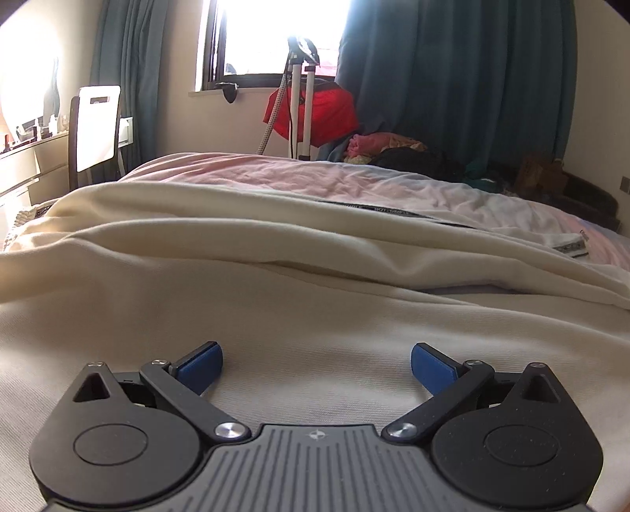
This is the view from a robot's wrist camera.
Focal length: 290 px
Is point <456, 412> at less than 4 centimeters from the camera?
No.
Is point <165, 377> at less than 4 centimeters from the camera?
No.
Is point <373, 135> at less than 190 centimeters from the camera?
Yes.
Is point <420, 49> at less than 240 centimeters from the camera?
Yes.
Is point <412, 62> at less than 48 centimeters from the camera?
No.
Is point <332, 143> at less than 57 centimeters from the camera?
No.
